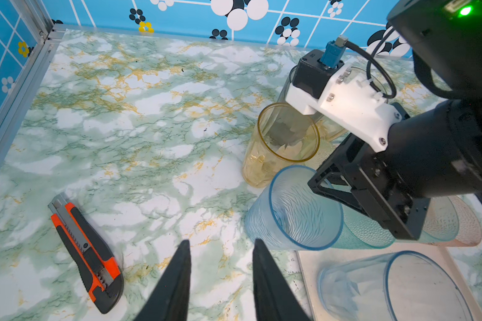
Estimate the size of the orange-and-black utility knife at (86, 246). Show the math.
Real size: about 16.4 cm
Opposite edges: (60, 194), (115, 304)
Size in pixels = sqrt((115 - 60)^2 + (304 - 194)^2) = 123 px
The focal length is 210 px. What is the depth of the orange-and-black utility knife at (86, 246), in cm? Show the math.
Depth = focal length * real size / size in pixels = 210 * 16.4 / 123 = 28.0 cm
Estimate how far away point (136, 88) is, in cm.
43.6
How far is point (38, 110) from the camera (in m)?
0.378
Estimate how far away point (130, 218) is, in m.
0.316
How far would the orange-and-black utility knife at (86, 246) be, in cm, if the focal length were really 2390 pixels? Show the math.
Depth = focal length * real size / size in pixels = 2390 * 16.4 / 123 = 318.7 cm
